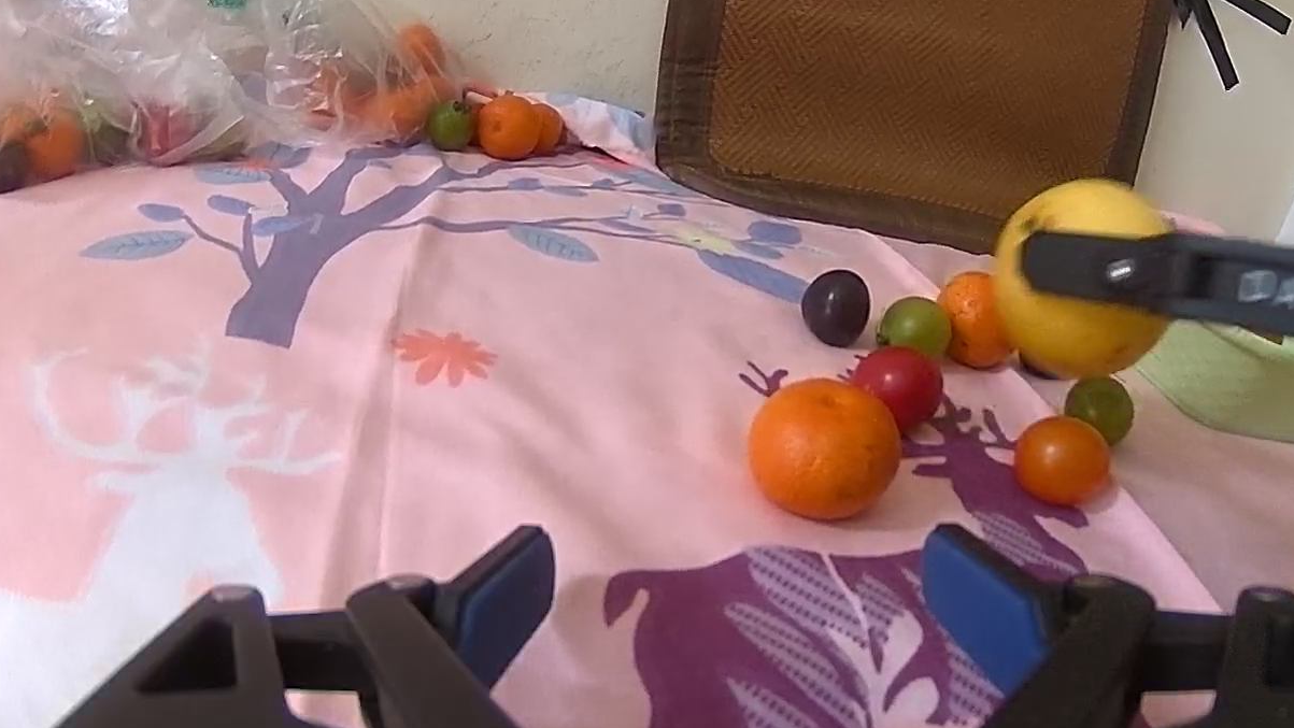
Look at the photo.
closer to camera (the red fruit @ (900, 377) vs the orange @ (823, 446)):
The orange
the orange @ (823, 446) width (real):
41mm
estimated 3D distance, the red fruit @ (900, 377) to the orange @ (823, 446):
64mm
